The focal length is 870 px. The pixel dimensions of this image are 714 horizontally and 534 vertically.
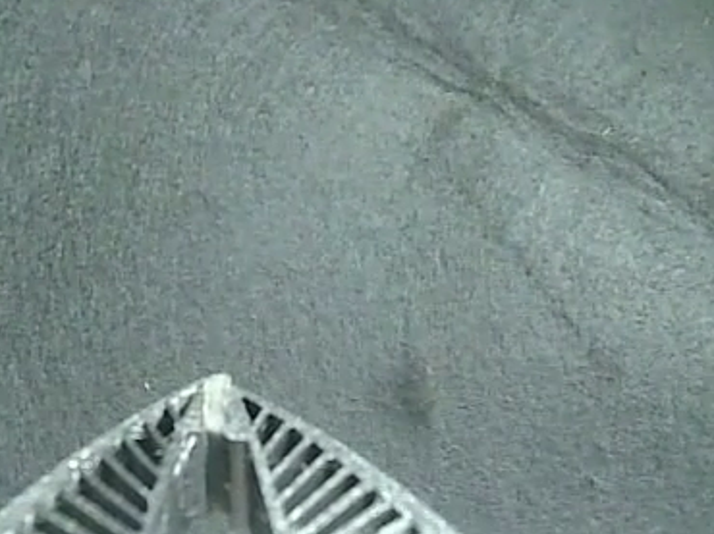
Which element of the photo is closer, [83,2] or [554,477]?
[554,477]

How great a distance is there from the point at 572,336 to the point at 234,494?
13.4cm

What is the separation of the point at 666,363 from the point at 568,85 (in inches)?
3.68

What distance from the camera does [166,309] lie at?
23.5cm

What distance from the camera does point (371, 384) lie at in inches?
8.79

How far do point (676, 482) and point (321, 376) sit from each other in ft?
0.29

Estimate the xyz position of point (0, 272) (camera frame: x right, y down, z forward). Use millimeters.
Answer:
(-100, 2, 241)

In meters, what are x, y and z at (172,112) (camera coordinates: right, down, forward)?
(-0.057, -0.048, 0.269)

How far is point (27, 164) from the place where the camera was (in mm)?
259

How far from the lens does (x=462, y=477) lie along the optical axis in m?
0.21

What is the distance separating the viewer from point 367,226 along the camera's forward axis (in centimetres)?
24.7

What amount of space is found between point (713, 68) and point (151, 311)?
7.30 inches

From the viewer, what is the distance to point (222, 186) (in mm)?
255

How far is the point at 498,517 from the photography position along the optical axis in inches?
8.16

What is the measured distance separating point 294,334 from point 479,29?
12.2 cm

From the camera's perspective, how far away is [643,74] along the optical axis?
275 millimetres

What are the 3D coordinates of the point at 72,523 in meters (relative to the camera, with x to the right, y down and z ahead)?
(-0.032, 0.029, 0.097)

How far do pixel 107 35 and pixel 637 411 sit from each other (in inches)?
7.83

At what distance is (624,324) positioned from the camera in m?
0.23
